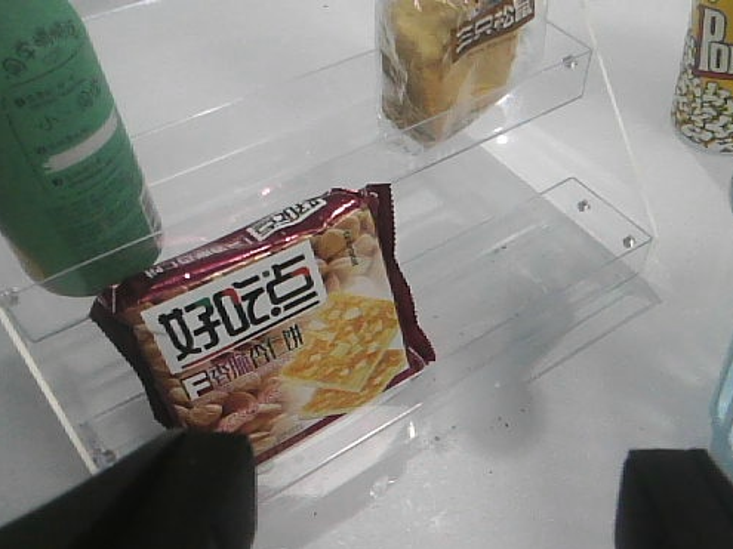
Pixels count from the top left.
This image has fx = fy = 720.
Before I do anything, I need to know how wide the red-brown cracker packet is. 5.4in
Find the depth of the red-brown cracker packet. 13.5in
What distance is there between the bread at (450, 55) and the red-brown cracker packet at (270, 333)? 6.7in
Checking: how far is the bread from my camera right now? 14.8in
